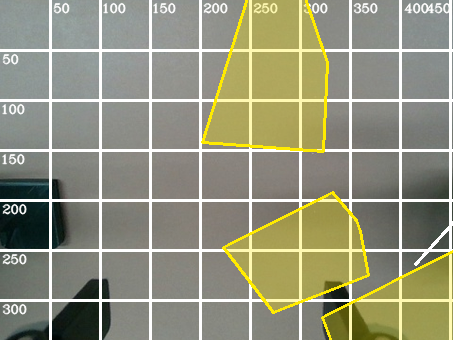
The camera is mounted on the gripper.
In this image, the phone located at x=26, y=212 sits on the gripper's left.
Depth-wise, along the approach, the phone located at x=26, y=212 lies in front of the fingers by 26.2 centimeters.
